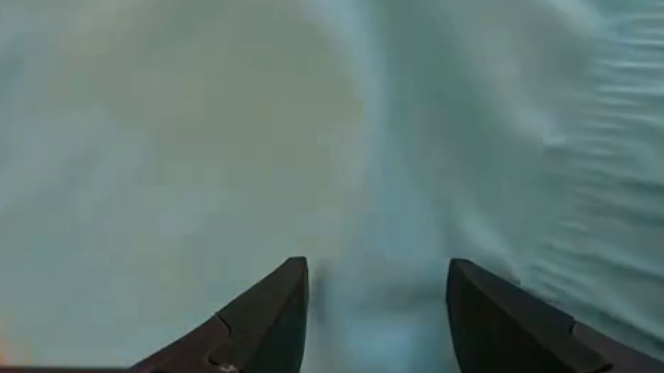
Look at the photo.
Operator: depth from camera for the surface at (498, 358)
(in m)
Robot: 0.077 metres
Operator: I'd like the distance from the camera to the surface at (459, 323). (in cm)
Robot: 9.3 centimetres
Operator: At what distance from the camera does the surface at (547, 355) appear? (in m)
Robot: 0.063 metres
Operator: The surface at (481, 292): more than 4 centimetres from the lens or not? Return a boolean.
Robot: true
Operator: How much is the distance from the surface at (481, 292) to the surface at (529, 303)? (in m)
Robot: 0.008 metres
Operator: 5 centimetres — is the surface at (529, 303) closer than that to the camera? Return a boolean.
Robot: false
